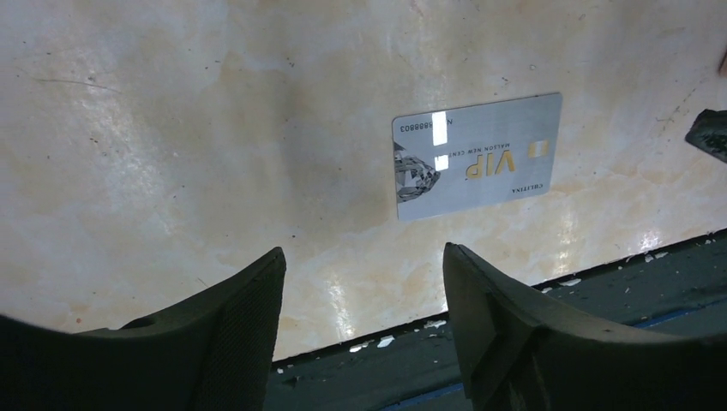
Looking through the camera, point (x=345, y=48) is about 5.8 inches away.
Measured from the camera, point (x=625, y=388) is 1.9 inches away.
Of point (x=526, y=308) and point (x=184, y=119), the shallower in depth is point (x=526, y=308).
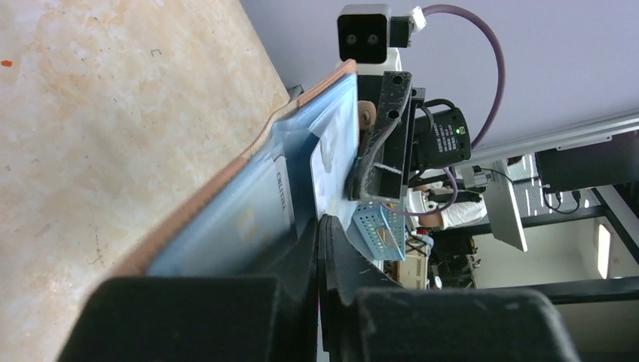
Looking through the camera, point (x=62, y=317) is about 9.4 inches away.
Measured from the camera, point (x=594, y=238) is 169.1 inches away.
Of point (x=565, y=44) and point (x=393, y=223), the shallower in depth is point (x=565, y=44).
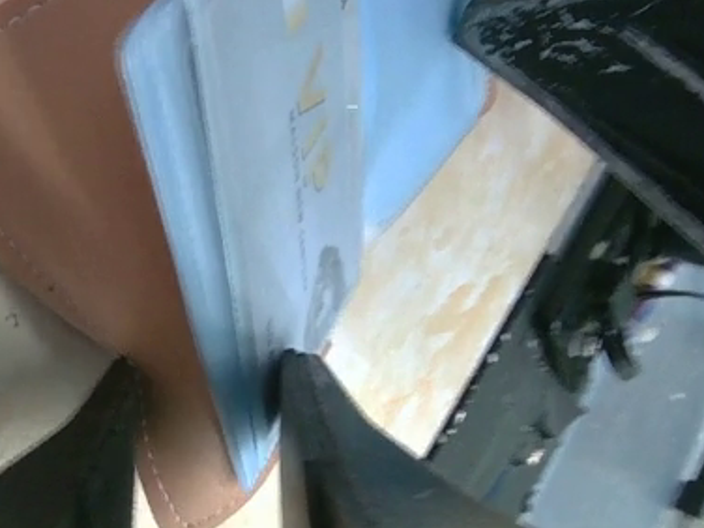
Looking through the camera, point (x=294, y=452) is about 4.7 inches away.
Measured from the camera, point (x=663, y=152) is 7.6 inches away.
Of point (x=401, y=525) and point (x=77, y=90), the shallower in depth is point (x=401, y=525).
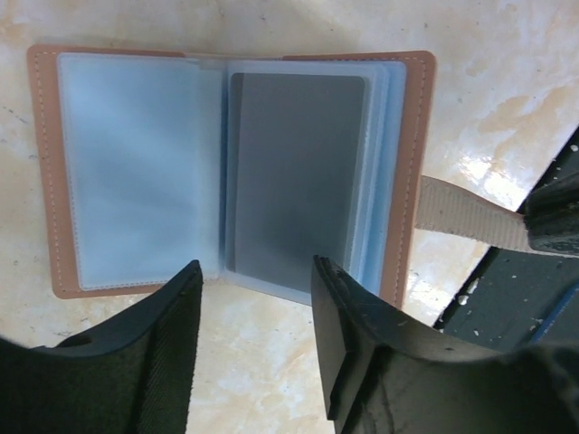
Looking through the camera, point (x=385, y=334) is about 3.3 inches away.
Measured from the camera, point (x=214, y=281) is 7.5 inches away.
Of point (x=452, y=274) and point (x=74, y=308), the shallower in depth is point (x=74, y=308).
